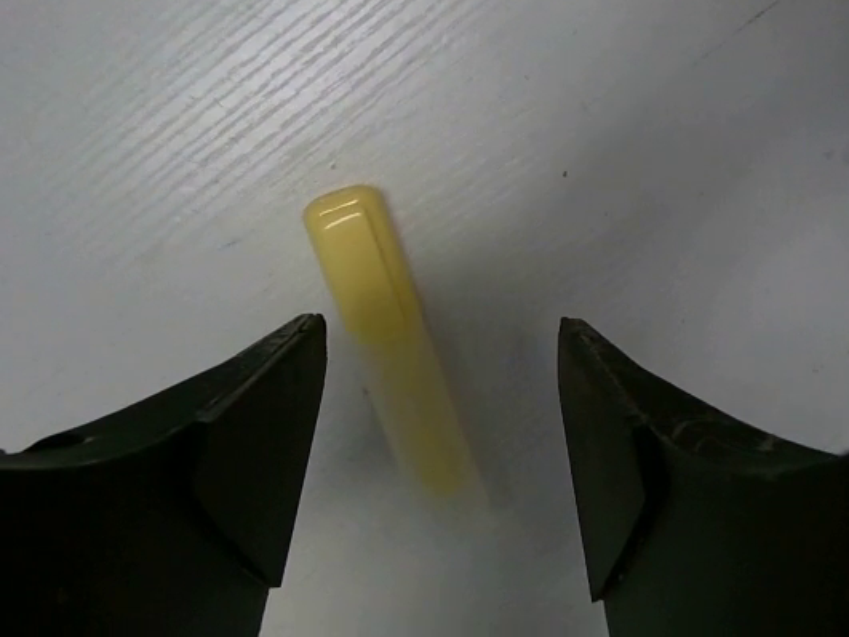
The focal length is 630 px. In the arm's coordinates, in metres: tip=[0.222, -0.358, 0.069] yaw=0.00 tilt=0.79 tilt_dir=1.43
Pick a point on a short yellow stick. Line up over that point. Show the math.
Short yellow stick: at (386, 335)
Spot straight below the gripper: (424, 298)
Offset right in the picture: about -0.012 m
Offset up in the picture: about -0.010 m
Picture right, in the arm's axes = (cos(yaw), sin(yaw)) = (cos(0.00), sin(0.00)) = (1.000, 0.000)
Picture up, in the arm's axes = (-sin(yaw), cos(yaw)) = (0.000, 1.000)
Move = offset right * picture right + offset up * picture up = -0.012 * (1.000, 0.000) + (-0.010) * (0.000, 1.000) = (-0.012, -0.010) m
Target = tip + move = (0.222, -0.358) + (-0.012, -0.010) = (0.210, -0.368) m
Length of the move = sqrt((-0.012)^2 + (-0.010)^2) = 0.016 m
Lined up already (within 0.02 m)? 0.016 < 0.02, so yes
